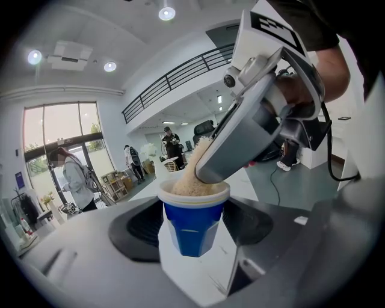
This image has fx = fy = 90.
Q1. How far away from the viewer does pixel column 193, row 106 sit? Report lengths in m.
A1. 4.31 meters

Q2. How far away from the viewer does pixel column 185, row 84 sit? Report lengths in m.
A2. 2.60 meters

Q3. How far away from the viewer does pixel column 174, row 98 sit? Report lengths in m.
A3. 2.84 meters

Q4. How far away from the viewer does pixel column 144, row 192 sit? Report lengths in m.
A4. 0.55 meters

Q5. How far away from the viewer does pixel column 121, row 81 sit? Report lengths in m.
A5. 3.29 meters

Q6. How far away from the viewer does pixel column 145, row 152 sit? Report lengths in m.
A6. 0.56 meters

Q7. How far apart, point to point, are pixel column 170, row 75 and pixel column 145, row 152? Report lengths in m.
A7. 3.63 meters

